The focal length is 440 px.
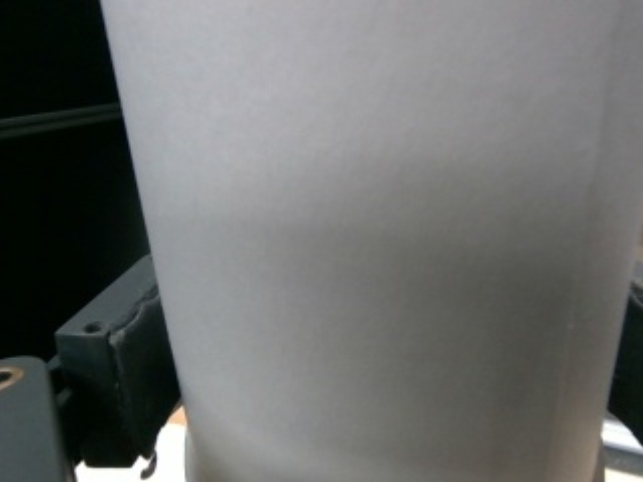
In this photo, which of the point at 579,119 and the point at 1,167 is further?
the point at 1,167

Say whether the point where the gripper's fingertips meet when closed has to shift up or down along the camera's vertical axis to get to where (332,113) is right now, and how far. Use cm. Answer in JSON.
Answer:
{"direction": "up", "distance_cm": 1.9}

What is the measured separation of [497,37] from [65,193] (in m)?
1.196

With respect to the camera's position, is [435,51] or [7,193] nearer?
[435,51]

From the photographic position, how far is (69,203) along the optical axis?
1.065 metres

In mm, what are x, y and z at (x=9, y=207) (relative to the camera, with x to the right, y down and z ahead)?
(-665, -71, 961)

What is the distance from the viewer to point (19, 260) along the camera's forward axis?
0.987 m

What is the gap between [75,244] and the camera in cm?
108.9

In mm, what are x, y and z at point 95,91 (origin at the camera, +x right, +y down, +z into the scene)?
(-553, -368, 1095)

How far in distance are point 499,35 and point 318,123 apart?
0.059 feet

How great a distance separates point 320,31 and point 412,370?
0.037 metres

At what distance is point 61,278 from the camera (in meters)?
1.067

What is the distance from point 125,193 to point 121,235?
113 mm

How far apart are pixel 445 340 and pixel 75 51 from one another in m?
1.246

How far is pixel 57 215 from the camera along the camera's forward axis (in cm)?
104.5

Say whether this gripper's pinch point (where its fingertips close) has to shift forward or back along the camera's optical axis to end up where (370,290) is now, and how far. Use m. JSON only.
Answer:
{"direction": "back", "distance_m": 0.065}

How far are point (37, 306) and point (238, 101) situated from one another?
1.186 meters

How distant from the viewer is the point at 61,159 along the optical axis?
3.413 ft

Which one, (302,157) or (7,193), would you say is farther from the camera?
(7,193)

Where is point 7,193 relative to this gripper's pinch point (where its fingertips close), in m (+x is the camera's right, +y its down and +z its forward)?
(-0.680, -0.107, 0.844)

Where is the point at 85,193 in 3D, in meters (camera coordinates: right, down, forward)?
(-0.576, -0.116, 1.096)

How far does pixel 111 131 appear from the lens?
44.64 inches

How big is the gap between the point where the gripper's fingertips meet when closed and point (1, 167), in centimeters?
108.5

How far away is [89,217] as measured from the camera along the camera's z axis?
3.646ft

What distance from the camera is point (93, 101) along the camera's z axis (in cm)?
109.1
